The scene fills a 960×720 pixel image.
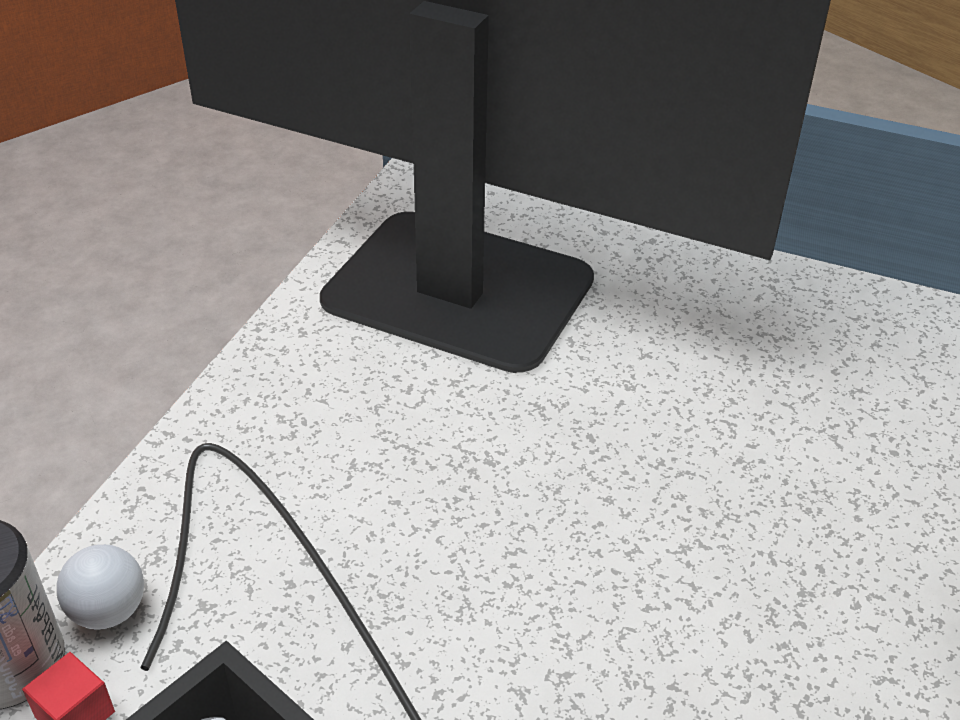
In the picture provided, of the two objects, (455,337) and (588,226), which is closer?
(455,337)

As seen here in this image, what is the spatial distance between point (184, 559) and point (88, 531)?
0.269 ft

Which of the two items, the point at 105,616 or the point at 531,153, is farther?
the point at 531,153

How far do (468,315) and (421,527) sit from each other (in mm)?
239

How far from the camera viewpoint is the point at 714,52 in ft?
2.681

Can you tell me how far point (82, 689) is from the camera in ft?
2.349

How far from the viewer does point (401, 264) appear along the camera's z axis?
42.79 inches

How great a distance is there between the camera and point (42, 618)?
0.730m

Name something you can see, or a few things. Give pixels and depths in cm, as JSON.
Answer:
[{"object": "cube", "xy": [69, 693], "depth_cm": 71.4}, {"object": "monitor", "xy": [525, 122], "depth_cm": 92.3}]

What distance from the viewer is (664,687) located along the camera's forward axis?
2.506ft

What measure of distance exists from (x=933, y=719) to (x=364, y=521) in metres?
0.414

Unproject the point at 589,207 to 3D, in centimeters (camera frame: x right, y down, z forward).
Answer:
(9.0, -12.5, 94.7)

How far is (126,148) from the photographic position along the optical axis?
2.868 meters

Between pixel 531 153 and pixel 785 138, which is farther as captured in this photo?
pixel 531 153

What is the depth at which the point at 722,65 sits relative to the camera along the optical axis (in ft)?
2.692

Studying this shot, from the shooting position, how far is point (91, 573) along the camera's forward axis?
75.8 centimetres

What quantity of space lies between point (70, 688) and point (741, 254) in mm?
720

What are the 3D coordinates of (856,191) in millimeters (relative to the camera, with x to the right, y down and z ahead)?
(345, -154, 1057)
